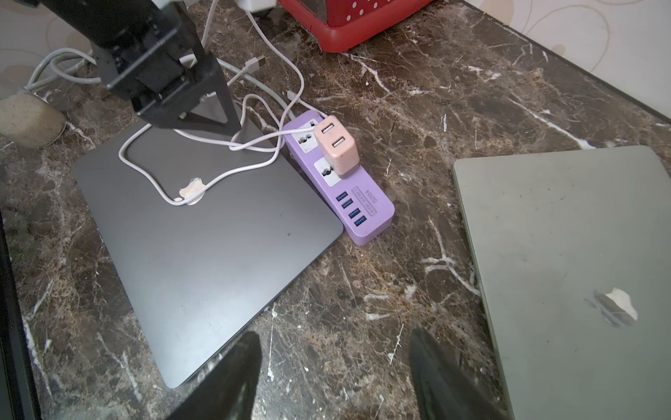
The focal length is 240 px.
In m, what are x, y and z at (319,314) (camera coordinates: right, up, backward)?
(-0.014, -0.098, -0.234)

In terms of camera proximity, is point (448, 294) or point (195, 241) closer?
point (448, 294)

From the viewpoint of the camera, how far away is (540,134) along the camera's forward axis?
287mm

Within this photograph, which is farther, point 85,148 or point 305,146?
point 85,148

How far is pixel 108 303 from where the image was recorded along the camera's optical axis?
253 millimetres

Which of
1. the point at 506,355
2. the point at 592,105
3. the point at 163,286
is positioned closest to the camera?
the point at 506,355

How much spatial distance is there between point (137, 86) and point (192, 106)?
0.034 metres

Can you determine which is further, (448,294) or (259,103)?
(259,103)

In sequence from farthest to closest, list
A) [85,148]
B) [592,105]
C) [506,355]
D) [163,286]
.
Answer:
1. [85,148]
2. [592,105]
3. [163,286]
4. [506,355]

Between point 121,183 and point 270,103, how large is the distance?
0.210 meters

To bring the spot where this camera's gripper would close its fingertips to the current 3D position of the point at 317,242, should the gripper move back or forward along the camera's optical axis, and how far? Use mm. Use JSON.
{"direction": "forward", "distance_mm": 150}

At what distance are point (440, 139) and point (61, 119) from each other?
54.3 centimetres

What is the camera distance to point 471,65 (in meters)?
0.333

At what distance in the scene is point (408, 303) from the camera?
23.1cm

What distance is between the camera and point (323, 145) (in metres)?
0.215

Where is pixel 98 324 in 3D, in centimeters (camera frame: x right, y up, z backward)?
(-24.8, -11.4, -24.7)

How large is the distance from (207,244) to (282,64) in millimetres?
271

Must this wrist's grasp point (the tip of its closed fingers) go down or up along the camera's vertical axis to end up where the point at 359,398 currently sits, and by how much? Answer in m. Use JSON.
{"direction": "down", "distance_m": 0.106}

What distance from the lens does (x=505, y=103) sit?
30.7cm

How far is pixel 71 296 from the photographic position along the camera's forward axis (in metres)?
0.259

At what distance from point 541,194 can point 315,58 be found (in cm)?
33.7

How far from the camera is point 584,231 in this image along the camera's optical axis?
0.754 ft

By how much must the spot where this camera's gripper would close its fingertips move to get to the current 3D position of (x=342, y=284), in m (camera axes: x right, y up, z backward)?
(0.008, -0.022, -0.147)

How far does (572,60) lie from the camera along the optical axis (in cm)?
34.8

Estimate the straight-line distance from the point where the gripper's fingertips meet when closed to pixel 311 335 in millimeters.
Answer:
149

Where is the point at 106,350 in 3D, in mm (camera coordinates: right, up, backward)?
(-230, -134, -237)

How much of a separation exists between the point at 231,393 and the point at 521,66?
454 mm
